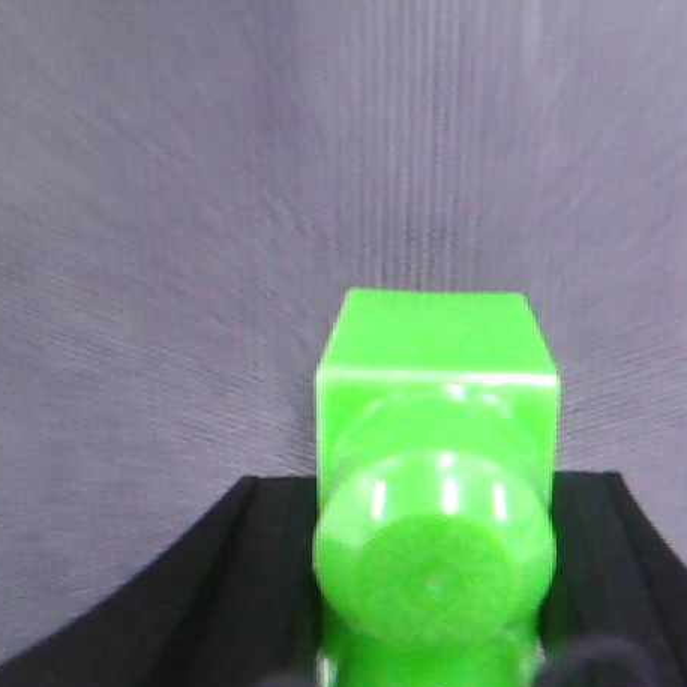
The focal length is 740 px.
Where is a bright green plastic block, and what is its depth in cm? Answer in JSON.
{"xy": [437, 384], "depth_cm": 9.7}
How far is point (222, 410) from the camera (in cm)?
16.7
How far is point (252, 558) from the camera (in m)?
0.087
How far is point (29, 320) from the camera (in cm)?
16.5
